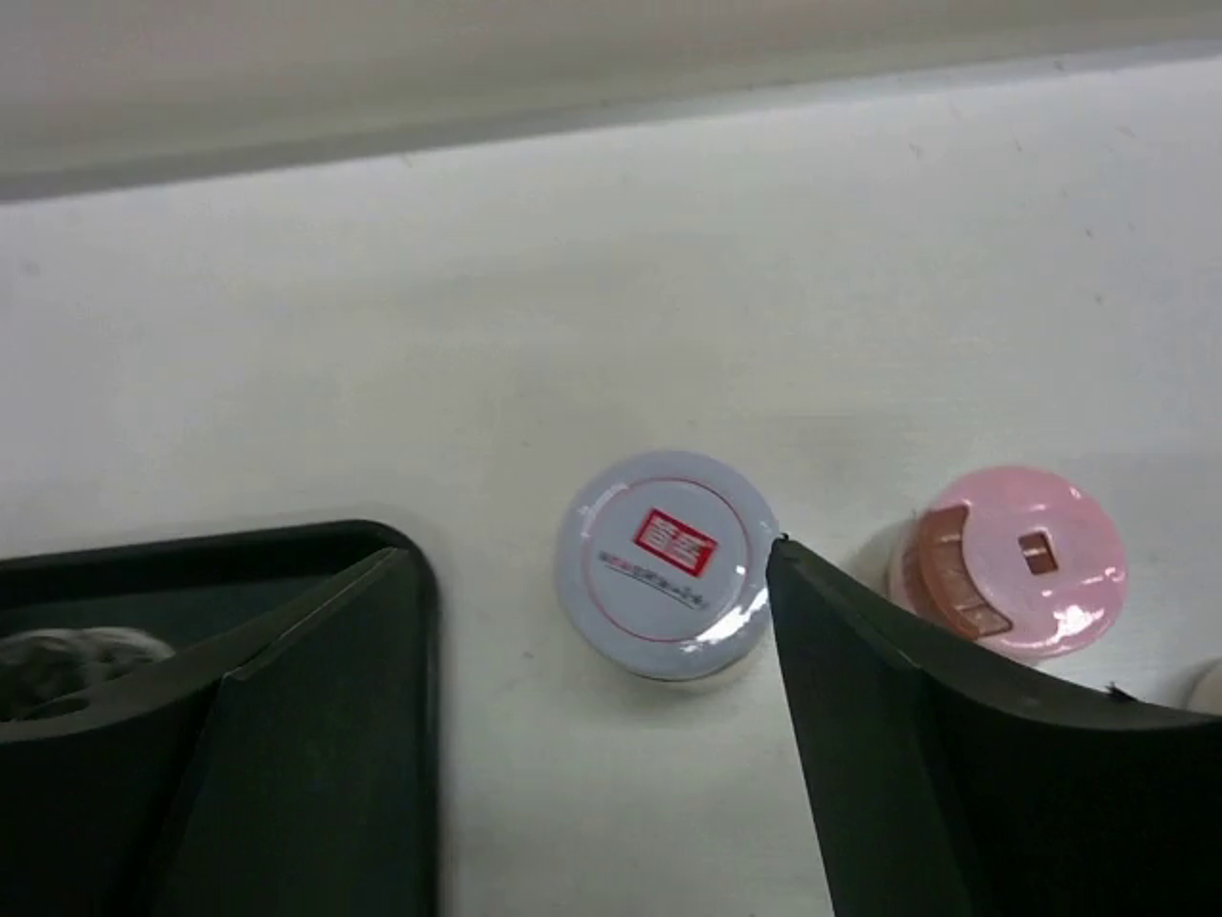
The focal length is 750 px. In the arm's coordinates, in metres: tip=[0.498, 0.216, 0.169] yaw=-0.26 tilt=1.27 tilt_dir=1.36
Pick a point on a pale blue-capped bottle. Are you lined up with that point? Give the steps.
Pale blue-capped bottle: at (665, 564)
Spot straight below the gripper: (627, 613)
Offset right in the picture ≈ 0.010 m
Offset up in the picture ≈ 0.012 m
Picture right, in the arm's axes = (cos(yaw), sin(yaw)) = (cos(-0.26), sin(-0.26)) = (0.966, -0.257)
Picture up, in the arm's axes = (-sin(yaw), cos(yaw)) = (0.257, 0.966)
Move = offset right * picture right + offset up * picture up = 0.010 * (0.966, -0.257) + 0.012 * (0.257, 0.966) = (0.013, 0.009) m
Goal = tip + move = (0.498, 0.216) + (0.013, 0.009) = (0.511, 0.225) m
Length of the move = sqrt(0.013^2 + 0.009^2) = 0.016 m
Lined up (within 0.02 m)? 0.016 < 0.02, so yes
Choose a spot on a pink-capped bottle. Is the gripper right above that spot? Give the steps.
Pink-capped bottle: at (1009, 570)
Spot straight below the gripper: (627, 613)
Offset right in the picture ≈ 0.092 m
Offset up in the picture ≈ 0.004 m
Picture right, in the arm's axes = (cos(yaw), sin(yaw)) = (cos(-0.26), sin(-0.26)) = (0.966, -0.257)
Picture up, in the arm's axes = (-sin(yaw), cos(yaw)) = (0.257, 0.966)
Move = offset right * picture right + offset up * picture up = 0.092 * (0.966, -0.257) + 0.004 * (0.257, 0.966) = (0.090, -0.020) m
Goal = tip + move = (0.498, 0.216) + (0.090, -0.020) = (0.588, 0.196) m
Length of the move = sqrt(0.090^2 + (-0.020)^2) = 0.092 m
Lined up (within 0.02 m)? 0.092 >= 0.02, so no
